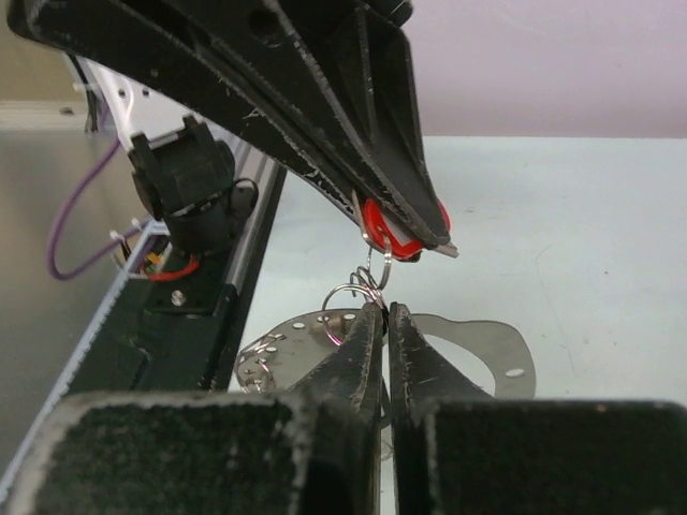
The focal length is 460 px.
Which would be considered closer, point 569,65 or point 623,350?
point 623,350

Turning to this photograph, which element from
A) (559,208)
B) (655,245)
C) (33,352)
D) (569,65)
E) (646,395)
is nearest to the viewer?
(646,395)

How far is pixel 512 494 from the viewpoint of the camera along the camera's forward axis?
0.029m

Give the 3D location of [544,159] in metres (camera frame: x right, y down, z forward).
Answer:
(0.282, -0.138, 0.622)

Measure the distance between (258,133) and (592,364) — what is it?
1.276ft

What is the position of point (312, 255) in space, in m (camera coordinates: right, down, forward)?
(-0.033, -0.002, 0.528)

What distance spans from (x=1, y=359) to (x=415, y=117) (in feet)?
1.576

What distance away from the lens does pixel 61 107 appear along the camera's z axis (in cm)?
80.1

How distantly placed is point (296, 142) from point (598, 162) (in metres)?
0.606

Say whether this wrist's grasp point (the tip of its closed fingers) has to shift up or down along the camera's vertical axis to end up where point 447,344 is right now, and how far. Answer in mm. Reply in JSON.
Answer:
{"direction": "down", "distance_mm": 65}

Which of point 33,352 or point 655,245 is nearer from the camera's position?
point 33,352

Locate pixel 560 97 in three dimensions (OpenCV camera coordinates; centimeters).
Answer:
(33.9, -25.1, 68.9)

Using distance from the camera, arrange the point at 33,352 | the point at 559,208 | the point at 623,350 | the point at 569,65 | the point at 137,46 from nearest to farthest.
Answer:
the point at 137,46 → the point at 623,350 → the point at 33,352 → the point at 559,208 → the point at 569,65

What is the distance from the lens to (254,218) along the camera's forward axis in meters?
0.573

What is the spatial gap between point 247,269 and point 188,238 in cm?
6.9

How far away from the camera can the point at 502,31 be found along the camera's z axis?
633 mm

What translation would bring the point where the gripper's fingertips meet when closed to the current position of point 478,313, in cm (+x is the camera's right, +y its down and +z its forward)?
(12.1, 3.9, 30.4)

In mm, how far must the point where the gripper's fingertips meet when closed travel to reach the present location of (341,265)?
365

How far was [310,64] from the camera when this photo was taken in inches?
4.85

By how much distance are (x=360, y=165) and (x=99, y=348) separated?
0.412 m

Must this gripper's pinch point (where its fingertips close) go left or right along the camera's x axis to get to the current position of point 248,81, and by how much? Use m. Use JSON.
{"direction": "left", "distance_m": 0.040}

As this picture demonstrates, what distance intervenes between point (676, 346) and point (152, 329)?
0.504 meters

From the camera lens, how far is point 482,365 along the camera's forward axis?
412 mm

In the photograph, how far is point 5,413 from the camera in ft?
1.381

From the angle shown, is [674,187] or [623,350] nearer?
[623,350]

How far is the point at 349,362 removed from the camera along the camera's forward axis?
93 millimetres

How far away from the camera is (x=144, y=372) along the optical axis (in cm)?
43.4
